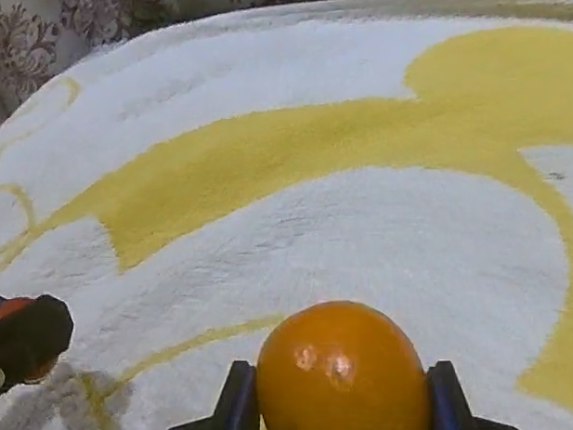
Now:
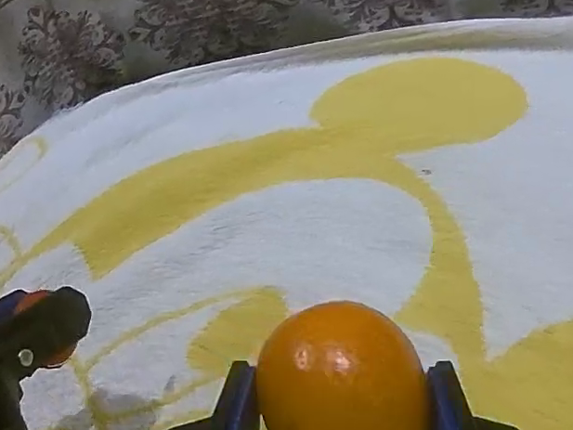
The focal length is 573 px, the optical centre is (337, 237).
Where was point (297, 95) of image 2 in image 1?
[385, 53]
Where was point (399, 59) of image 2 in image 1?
[509, 25]
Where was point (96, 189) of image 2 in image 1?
[130, 149]
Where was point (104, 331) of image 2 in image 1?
[126, 346]
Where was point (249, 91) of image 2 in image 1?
[325, 43]
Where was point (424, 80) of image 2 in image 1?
[542, 54]
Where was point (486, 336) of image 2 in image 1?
out of view
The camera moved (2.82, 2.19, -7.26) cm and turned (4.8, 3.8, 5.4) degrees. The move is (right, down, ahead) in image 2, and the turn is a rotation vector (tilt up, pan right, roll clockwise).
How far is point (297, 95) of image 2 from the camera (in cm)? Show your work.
Same point in image 1: (385, 53)
Lens distortion: too large to triangulate
Depth ≈ 43.2 cm
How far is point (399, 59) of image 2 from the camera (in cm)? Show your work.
Same point in image 1: (509, 25)
Lens distortion: too large to triangulate
Depth ≈ 43.7 cm
